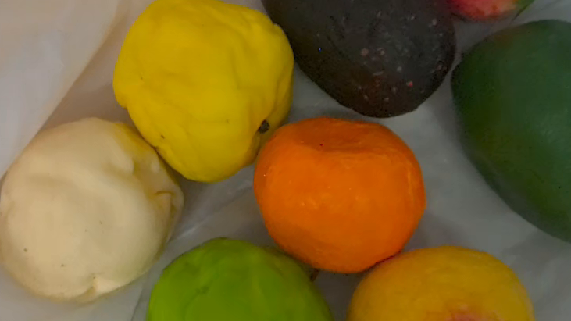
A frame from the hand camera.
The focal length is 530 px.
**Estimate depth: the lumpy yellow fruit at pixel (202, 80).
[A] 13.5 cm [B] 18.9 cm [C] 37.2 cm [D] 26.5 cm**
[B] 18.9 cm

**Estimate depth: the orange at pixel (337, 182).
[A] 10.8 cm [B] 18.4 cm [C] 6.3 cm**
[B] 18.4 cm

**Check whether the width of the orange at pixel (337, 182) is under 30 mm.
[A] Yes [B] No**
[B] No

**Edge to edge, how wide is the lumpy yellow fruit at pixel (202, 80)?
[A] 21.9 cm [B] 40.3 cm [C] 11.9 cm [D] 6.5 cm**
[D] 6.5 cm

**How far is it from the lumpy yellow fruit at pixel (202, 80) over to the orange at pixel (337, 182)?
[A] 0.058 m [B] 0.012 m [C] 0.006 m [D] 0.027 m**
[A] 0.058 m

